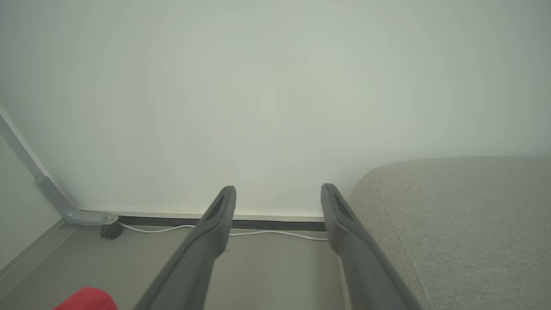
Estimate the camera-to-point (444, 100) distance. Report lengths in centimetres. The depth is 44.0 cm.
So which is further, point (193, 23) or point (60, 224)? That's point (60, 224).
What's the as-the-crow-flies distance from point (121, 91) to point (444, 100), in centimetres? The distance is about 74.5 cm.
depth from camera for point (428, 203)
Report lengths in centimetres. Around 27.4 cm.
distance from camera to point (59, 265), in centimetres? I'd estimate 66.2 cm.
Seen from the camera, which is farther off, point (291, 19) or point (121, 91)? Looks like point (121, 91).
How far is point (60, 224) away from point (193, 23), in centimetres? Just about 85.2 cm.
